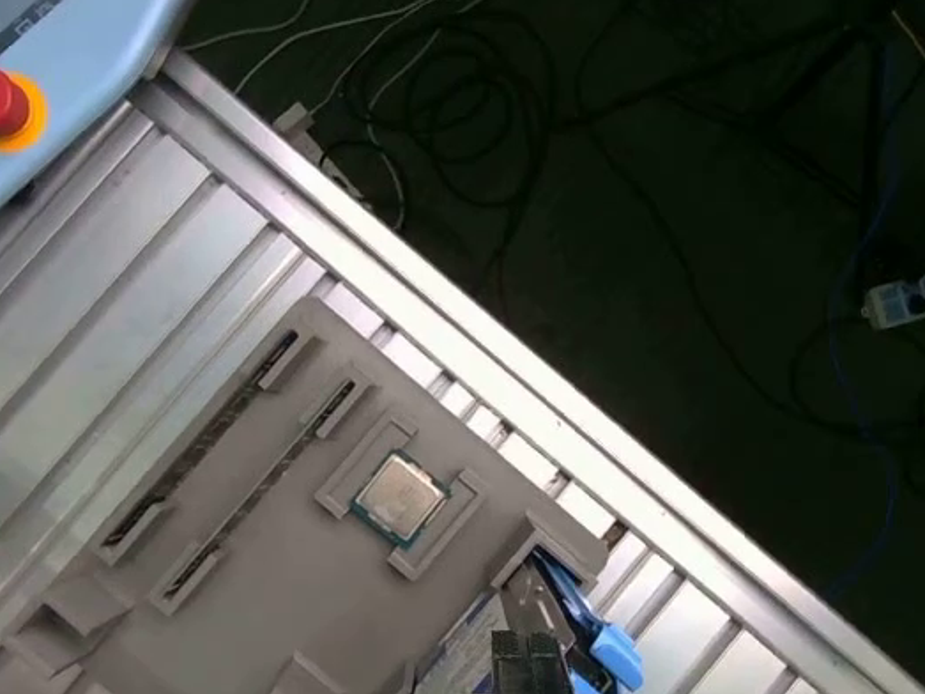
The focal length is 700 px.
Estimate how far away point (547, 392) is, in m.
0.366
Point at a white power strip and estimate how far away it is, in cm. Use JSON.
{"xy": [892, 301], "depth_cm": 120.8}
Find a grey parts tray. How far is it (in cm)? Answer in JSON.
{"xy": [239, 602], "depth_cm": 35.0}
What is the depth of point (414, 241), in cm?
119.8
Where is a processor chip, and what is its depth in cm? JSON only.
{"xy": [402, 496], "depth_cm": 34.1}
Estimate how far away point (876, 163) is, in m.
1.130
